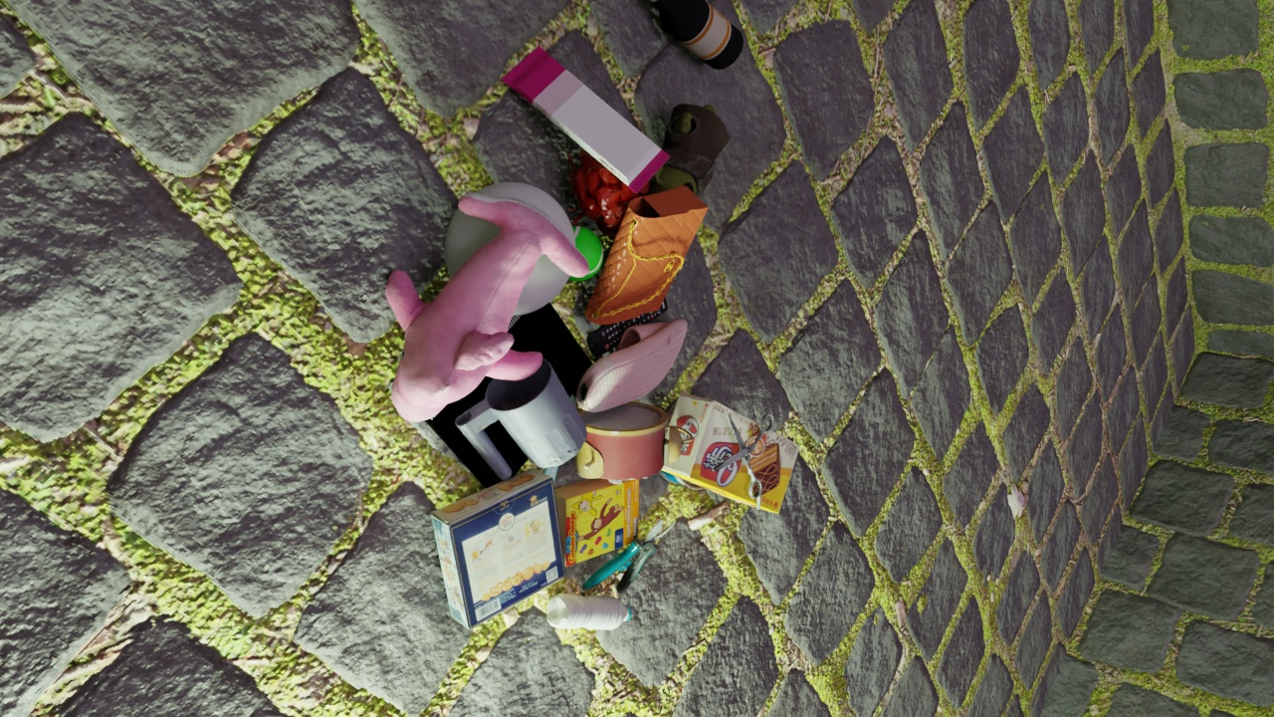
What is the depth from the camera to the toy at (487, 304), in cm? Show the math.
Opposite edges: (464, 196), (462, 398)
Actual size across the line of sight ~ 20.7 cm
Apparent size = sqrt((464 - 462)**2 + (398 - 196)**2) = 202 px
Focal length ~ 910 px
Distance from the camera = focal length * actual size / apparent size = 910 * 20.7 / 202 = 93.3 cm
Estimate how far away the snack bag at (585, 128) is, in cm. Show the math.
Opposite edges: (519, 62), (653, 175)
Actual size across the line of sight ~ 19.8 cm
Apparent size = sqrt((653 - 519)**2 + (175 - 62)**2) = 175 px
Distance from the camera = focal length * actual size / apparent size = 910 * 19.8 / 175 = 103.0 cm
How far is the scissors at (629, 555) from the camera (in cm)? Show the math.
Opposite edges: (591, 589), (675, 521)
Actual size across the line of sight ~ 14.4 cm
Apparent size = sqrt((675 - 591)**2 + (589 - 521)**2) = 108 px
Distance from the camera = focal length * actual size / apparent size = 910 * 14.4 / 108 = 121.3 cm
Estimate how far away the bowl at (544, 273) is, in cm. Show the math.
Opposite edges: (513, 181), (513, 316)
Actual size across the line of sight ~ 14.8 cm
Apparent size = 316 - 181 = 135 px
Distance from the camera = focal length * actual size / apparent size = 910 * 14.8 / 135 = 99.8 cm
